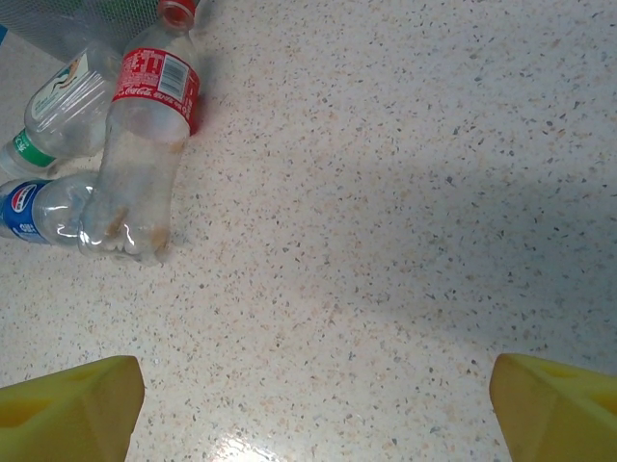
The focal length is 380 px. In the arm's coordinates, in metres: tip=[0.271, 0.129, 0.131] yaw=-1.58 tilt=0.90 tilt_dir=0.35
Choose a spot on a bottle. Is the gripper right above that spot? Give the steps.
Bottle: pixel (125, 217)
Going straight down, the gripper lands at: (410, 376)
Offset right in the image ≈ -0.182 m
Offset up in the image ≈ 0.107 m
Image right, in the arm's axes = (cos(yaw), sin(yaw)) = (cos(-1.58), sin(-1.58)) = (-0.009, -1.000)
Image up, in the arm's axes = (-sin(yaw), cos(yaw)) = (1.000, -0.009)
Move = offset right × image right + offset up × image up = -0.182 × (-0.009, -1.000) + 0.107 × (1.000, -0.009) = (0.109, 0.181) m
Target = tip + move = (0.271, 0.129) + (0.109, 0.181) = (0.380, 0.310) m
Length of the move = √(0.109² + 0.181²) = 0.211 m
Lined up (within 0.02 m)? 0.211 ≥ 0.02, so no
